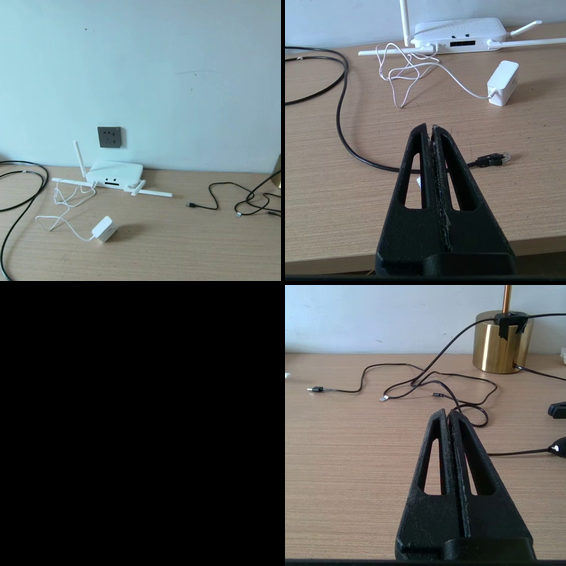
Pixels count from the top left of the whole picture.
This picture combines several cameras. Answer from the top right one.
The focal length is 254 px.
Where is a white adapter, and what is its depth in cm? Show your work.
Pixel: (504, 82)
Edge pixels: (491, 103), (514, 62)
Size in pixels = √((514 - 491)² + (103 - 62)²) = 47 px
True size ≈ 7.3 cm
Distance = focal length × true size / size in pixels = 254 × 7.3 / 47 = 39.5 cm
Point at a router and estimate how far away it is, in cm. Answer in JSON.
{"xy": [460, 34], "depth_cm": 56.4}
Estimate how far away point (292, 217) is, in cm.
30.2
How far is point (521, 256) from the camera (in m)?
0.27
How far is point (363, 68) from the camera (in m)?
0.57
